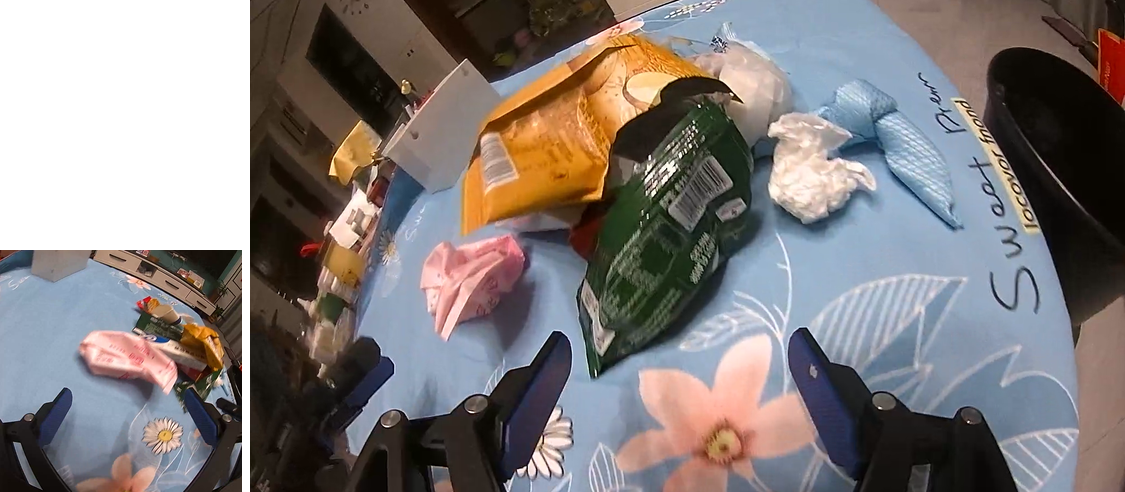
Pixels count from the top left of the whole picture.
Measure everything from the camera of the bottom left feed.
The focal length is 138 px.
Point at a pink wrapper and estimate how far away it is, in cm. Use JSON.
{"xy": [131, 359], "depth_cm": 18.1}
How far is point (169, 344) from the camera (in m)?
0.242
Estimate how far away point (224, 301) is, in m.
2.057
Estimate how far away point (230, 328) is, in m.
2.114
